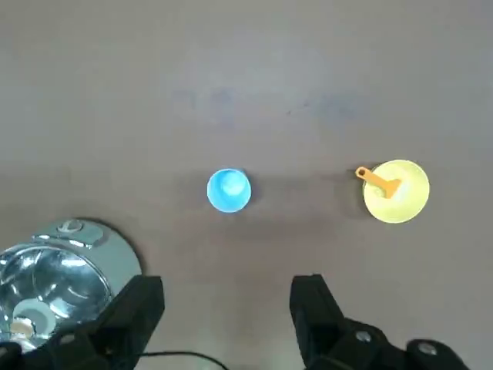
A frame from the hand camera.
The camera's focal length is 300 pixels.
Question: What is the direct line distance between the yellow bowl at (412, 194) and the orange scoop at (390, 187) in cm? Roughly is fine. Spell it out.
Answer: Five centimetres.

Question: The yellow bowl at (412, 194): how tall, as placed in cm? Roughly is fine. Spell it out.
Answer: Four centimetres.

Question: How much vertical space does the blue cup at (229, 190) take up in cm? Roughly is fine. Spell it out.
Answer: Seven centimetres.

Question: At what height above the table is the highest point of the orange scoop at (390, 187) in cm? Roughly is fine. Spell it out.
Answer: Five centimetres.

